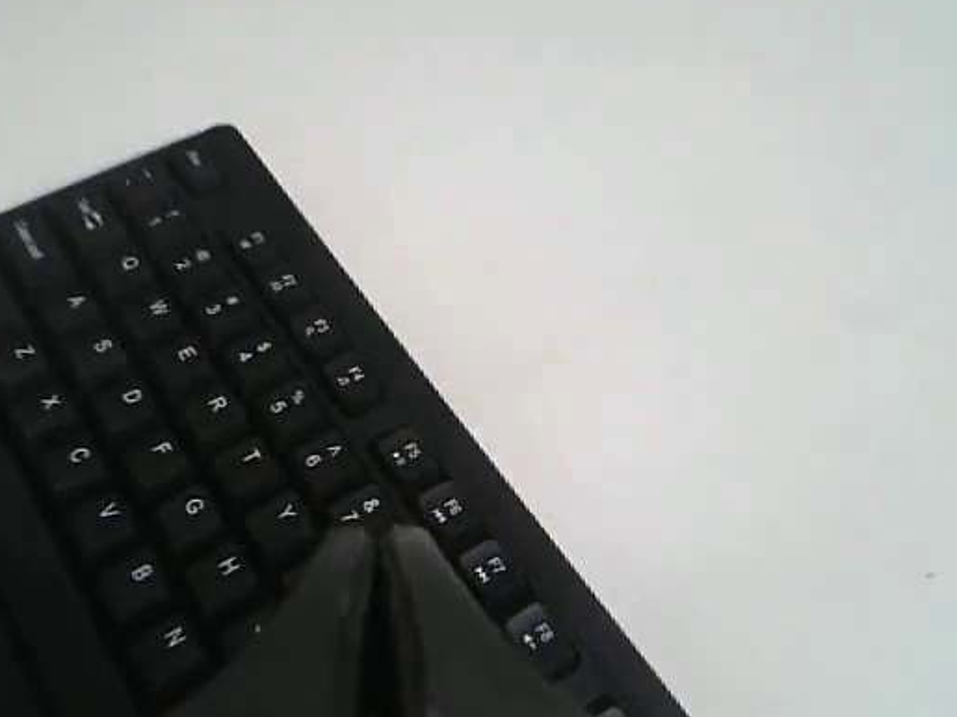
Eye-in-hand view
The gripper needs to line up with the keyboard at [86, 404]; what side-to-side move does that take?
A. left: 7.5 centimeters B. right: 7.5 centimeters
A.
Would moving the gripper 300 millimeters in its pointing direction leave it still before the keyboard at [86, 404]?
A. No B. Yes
A.
